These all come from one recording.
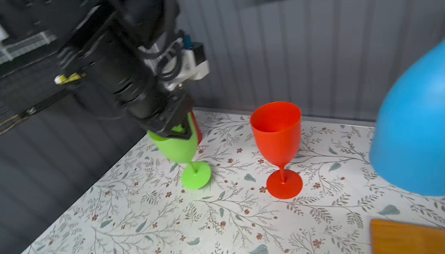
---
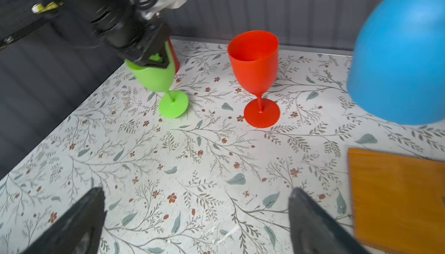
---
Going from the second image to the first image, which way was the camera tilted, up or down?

up

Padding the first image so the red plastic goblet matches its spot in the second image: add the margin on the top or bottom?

bottom

